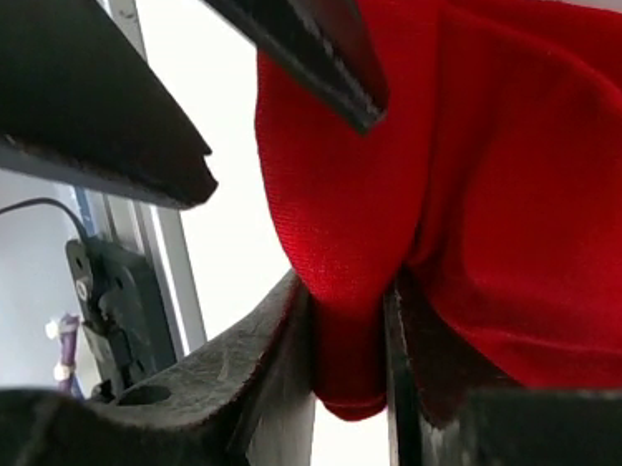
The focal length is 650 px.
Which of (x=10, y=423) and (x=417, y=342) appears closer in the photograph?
(x=10, y=423)

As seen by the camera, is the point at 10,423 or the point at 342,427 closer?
the point at 10,423

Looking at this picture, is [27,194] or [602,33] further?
[27,194]

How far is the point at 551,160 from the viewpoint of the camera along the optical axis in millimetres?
113

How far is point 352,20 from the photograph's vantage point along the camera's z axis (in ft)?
0.31

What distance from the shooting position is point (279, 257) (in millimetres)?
207

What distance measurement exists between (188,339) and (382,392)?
164 mm

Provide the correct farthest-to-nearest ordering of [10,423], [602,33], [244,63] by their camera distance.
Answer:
[244,63]
[602,33]
[10,423]

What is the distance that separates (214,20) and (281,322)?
0.12 metres

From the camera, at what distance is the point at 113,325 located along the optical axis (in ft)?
1.04

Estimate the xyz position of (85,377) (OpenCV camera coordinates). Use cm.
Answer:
(-13.3, 8.5, 40.8)

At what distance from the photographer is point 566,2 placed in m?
0.11

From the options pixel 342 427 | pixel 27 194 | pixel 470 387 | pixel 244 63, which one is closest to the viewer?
pixel 470 387

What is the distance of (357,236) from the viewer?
0.12 metres

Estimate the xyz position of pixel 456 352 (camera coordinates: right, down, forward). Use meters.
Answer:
(0.020, 0.017, 0.090)

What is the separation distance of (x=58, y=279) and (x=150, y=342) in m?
0.12

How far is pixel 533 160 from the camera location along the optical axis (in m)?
0.12

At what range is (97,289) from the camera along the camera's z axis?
31.7 cm

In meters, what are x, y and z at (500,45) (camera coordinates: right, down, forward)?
(0.034, -0.034, 0.112)

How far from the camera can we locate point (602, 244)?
109mm

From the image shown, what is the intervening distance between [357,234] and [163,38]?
5.11 inches

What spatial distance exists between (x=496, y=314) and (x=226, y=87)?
0.365 feet
